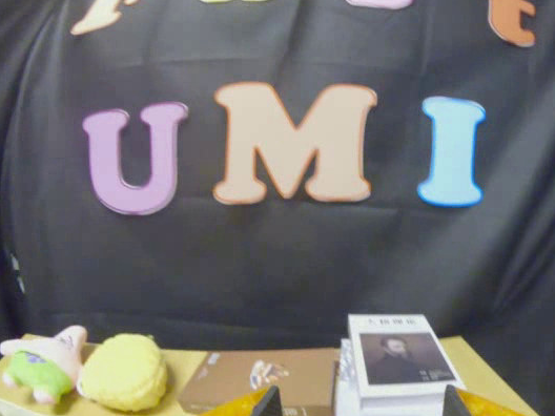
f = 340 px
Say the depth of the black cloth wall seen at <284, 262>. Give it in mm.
The depth of the black cloth wall seen at <284, 262> is 826 millimetres.
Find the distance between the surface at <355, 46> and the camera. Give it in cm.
Looking through the camera, the surface at <355, 46> is about 75.8 centimetres away.
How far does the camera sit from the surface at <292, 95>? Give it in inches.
The range from the camera to the surface at <292, 95> is 30.8 inches.
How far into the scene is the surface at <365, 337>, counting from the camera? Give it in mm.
The camera sees the surface at <365, 337> at a depth of 565 millimetres.
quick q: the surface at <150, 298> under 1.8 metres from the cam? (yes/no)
yes
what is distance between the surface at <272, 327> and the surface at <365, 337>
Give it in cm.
The direct distance between the surface at <272, 327> and the surface at <365, 337> works out to 34.8 centimetres.
